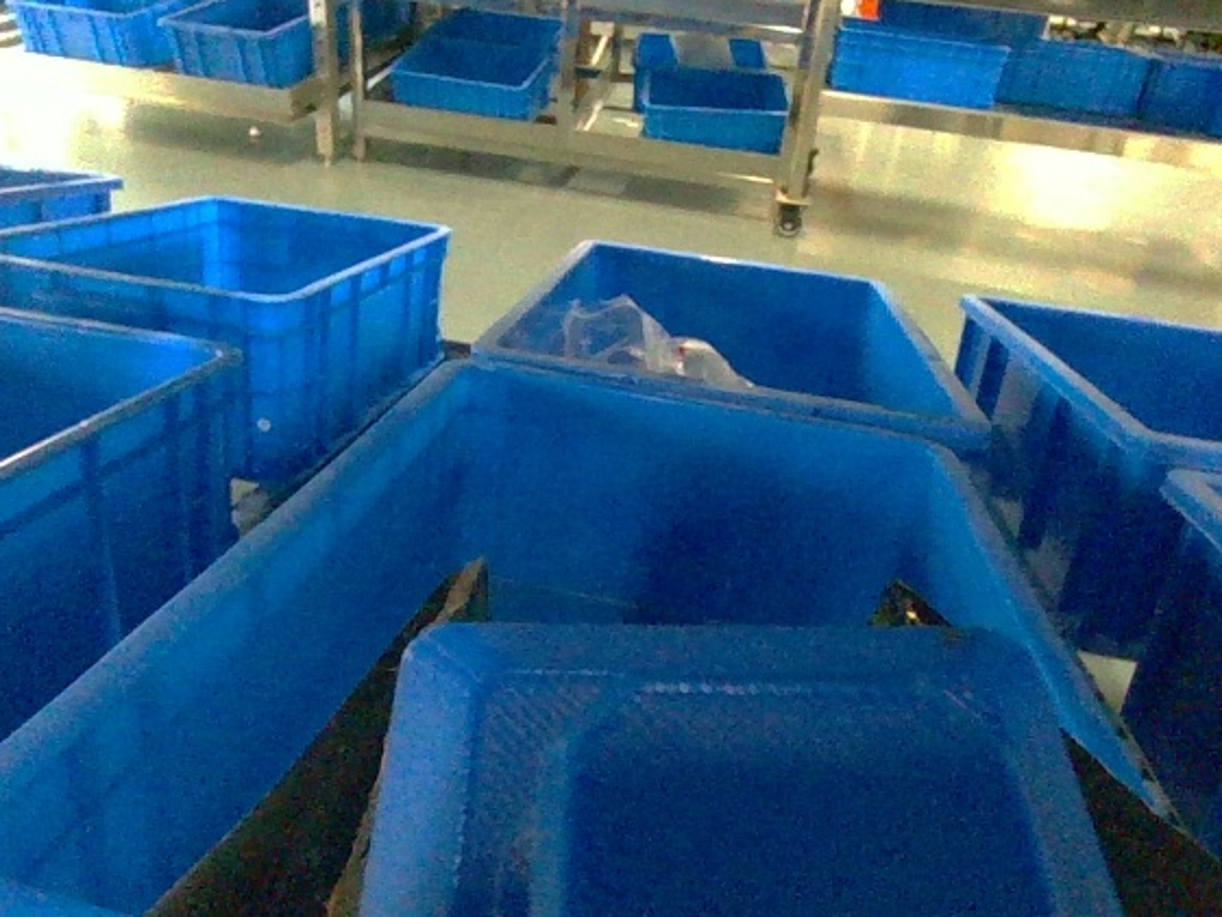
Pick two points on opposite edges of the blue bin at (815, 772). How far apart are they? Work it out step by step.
Actual size ≈ 4.9 cm
Edge pixels: (384, 772), (1072, 772)
Size in the image = 1072 - 384 = 688 px
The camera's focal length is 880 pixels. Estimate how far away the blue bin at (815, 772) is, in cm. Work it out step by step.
Depth = focal length * actual size / size in the image = 880 * 4.9 / 688 = 6.3 cm
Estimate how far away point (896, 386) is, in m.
0.78
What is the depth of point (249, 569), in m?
0.32
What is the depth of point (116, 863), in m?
0.26
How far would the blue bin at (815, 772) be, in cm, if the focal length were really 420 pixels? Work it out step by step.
Depth = focal length * actual size / size in the image = 420 * 4.9 / 688 = 3.0 cm
